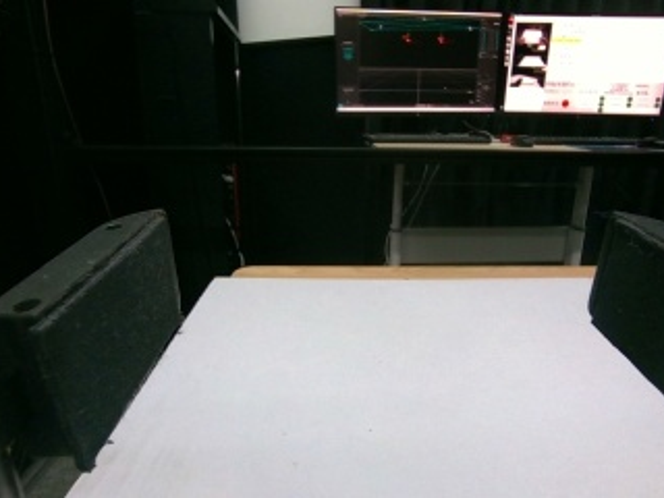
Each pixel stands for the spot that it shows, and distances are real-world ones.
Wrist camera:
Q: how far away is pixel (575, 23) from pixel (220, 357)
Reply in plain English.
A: A string stretched from pixel (220, 357) to pixel (575, 23) would measure 174.6 centimeters.
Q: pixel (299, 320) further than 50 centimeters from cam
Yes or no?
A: no
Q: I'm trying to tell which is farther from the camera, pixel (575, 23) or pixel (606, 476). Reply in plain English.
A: Of pixel (575, 23) and pixel (606, 476), the one farther from the camera is pixel (575, 23).
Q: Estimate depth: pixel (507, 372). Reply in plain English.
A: The depth of pixel (507, 372) is 29.6 centimeters.
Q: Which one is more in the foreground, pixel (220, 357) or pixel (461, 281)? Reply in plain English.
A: In this photo, of pixel (220, 357) and pixel (461, 281), the one closer to the camera is pixel (220, 357).
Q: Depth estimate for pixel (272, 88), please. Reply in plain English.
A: The depth of pixel (272, 88) is 190.4 centimeters.
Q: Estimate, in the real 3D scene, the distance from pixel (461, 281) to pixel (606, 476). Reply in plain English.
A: Between pixel (461, 281) and pixel (606, 476), the distance is 26.7 centimeters.
